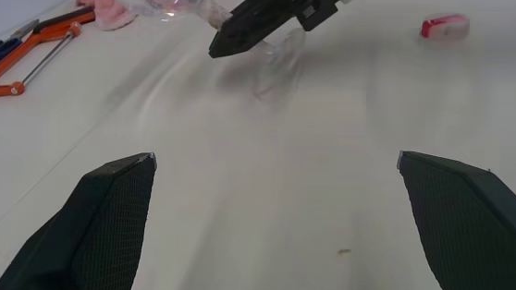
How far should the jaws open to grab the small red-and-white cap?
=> 2.3 centimetres
